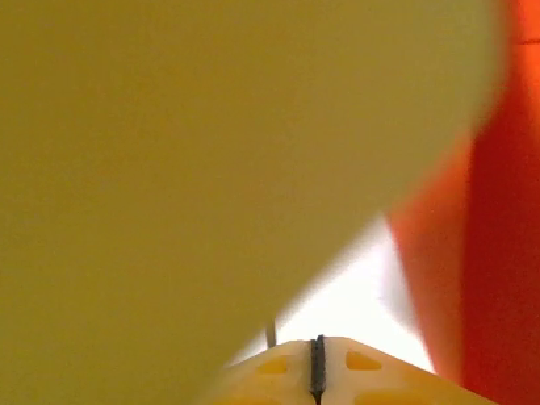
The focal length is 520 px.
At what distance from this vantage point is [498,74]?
7.7 cm

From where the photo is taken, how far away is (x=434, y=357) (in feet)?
0.324

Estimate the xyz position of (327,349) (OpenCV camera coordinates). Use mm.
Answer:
(10, 24, 85)

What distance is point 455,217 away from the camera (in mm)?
89

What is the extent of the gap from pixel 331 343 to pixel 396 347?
1.07 inches

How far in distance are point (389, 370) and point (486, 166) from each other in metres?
0.036

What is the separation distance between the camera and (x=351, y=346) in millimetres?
86

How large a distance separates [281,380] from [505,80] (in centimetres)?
5.6

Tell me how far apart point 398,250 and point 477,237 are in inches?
0.70

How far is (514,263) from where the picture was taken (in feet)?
0.270

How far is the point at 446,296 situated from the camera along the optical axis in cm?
9.4

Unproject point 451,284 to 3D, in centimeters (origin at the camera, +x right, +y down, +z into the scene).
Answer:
(3.3, 1.5, 9.3)

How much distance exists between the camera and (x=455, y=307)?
0.307ft

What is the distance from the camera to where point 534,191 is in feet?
0.252

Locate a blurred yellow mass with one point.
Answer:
[151, 92]
